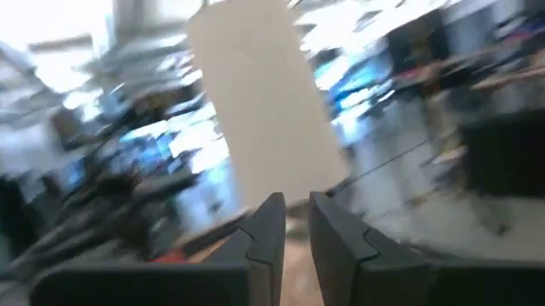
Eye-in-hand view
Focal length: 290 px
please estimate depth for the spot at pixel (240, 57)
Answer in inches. Estimated at 12.9 inches.
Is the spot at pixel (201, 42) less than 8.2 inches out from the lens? No
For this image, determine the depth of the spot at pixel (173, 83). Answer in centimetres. That's 373.0 centimetres.
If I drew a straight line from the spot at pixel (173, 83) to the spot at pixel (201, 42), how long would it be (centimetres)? Best guess: 369.4 centimetres.
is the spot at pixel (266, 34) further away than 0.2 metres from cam Yes
